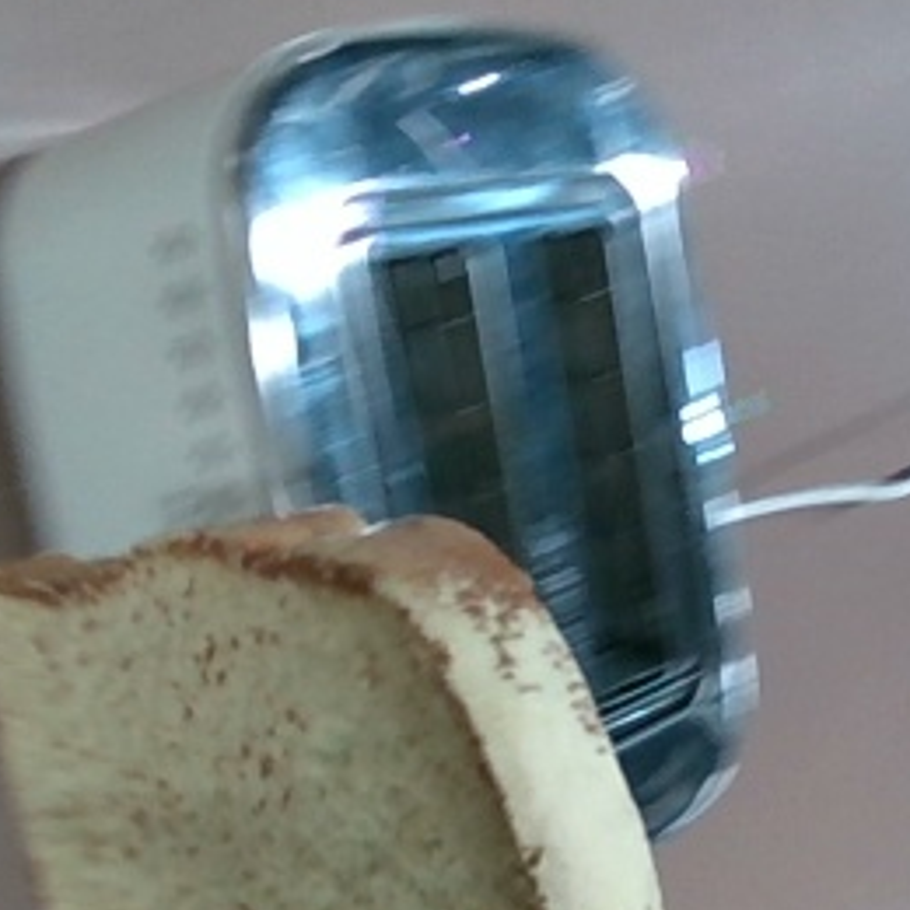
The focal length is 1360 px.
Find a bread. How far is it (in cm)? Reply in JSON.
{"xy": [323, 810], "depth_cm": 17.3}
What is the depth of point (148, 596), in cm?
18.8
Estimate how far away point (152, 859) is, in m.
0.198
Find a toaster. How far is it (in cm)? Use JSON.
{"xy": [372, 271], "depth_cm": 33.0}
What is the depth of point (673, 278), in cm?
40.5
